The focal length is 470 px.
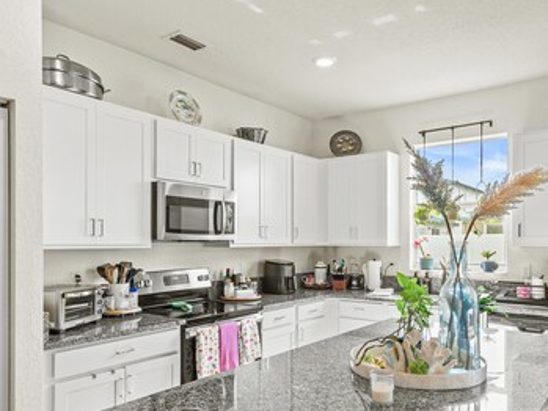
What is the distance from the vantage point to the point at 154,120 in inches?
131

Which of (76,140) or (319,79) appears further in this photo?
(319,79)

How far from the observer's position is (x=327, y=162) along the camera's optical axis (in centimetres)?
501

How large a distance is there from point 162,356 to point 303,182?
243cm

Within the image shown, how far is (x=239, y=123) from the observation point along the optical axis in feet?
14.9

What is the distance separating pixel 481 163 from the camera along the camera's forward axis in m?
4.40

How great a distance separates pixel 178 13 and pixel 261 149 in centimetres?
151

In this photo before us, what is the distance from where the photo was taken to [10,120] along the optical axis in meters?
2.26

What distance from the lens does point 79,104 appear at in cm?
289

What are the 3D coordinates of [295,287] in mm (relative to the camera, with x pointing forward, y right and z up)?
(4796, 230, -855)

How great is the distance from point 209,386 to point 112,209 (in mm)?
1768

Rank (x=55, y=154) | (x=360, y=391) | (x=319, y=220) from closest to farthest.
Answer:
1. (x=360, y=391)
2. (x=55, y=154)
3. (x=319, y=220)

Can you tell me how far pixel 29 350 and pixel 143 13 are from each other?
80.2 inches

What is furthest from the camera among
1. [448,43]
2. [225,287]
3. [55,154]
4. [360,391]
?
[225,287]

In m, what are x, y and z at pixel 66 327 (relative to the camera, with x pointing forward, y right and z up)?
(2.62, -1.15, -0.68)

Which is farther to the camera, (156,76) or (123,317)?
(156,76)

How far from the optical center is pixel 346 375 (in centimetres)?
168

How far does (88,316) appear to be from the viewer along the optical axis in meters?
2.78

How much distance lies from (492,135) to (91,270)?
11.7ft

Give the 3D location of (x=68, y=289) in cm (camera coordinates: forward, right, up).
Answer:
(268, -116, -48)

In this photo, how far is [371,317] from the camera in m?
4.21

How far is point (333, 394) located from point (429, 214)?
127 inches

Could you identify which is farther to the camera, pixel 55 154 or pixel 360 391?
pixel 55 154
